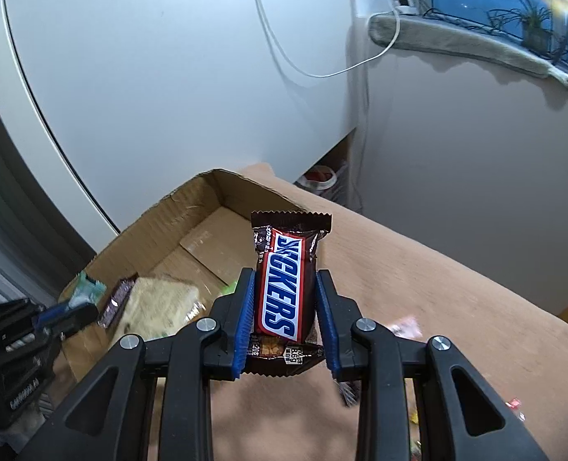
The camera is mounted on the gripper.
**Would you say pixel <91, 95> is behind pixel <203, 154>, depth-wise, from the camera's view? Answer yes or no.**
No.

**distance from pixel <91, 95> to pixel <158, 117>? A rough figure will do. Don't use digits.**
Nine centimetres.

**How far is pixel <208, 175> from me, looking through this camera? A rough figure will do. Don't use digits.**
Twenty-nine centimetres.

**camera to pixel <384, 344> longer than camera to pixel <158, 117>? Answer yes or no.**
No.

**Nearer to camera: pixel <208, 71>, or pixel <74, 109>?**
Pixel <74, 109>.

